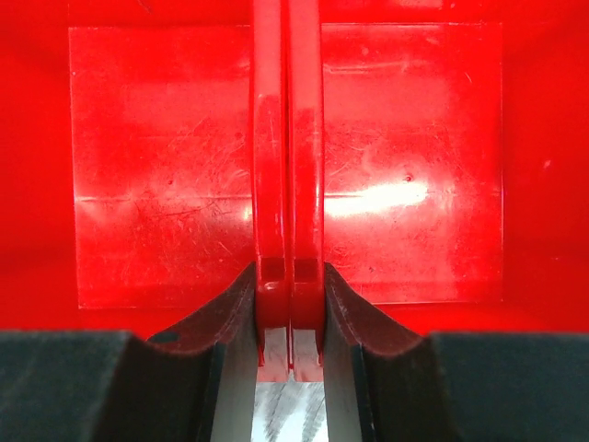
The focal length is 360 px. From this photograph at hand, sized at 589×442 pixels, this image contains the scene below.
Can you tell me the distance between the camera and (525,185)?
0.178 meters

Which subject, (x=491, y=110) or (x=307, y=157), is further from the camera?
(x=491, y=110)

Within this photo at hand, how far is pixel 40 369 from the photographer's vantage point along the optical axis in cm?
3.2

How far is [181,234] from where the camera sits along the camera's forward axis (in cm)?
18.5

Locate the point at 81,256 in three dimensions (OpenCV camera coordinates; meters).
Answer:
(-0.110, 0.016, 0.185)

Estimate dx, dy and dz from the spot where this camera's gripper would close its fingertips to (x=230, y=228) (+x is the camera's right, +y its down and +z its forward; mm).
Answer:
(-31, -17, 34)

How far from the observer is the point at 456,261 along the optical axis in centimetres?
18.8

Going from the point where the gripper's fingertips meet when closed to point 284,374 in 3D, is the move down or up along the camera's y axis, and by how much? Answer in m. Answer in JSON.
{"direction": "down", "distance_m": 0.029}

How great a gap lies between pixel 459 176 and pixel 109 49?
19.0cm

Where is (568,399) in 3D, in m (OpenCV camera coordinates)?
(0.023, 0.015, 0.030)

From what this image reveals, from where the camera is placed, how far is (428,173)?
186mm

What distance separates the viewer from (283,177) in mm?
111

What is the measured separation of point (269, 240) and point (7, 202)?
12.1 centimetres

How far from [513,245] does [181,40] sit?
7.81 inches

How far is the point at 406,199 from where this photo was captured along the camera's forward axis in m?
0.186

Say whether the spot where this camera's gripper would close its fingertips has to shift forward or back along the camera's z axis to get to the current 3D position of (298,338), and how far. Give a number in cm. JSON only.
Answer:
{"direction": "back", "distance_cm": 3.6}

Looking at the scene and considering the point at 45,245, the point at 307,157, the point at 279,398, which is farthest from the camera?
the point at 279,398

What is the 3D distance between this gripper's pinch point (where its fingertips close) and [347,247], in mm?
46

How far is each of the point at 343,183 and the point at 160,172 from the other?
0.094 metres

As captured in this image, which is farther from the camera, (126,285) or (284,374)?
(126,285)

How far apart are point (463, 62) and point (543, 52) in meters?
0.034

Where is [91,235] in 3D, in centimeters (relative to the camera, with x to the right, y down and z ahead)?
(-10.5, 0.5, 18.5)

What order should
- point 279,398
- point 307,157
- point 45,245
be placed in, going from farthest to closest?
1. point 279,398
2. point 45,245
3. point 307,157

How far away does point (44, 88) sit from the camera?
0.554ft

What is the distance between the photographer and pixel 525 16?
6.78 inches

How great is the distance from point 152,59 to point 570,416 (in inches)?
8.05

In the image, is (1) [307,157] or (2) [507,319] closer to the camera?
(1) [307,157]
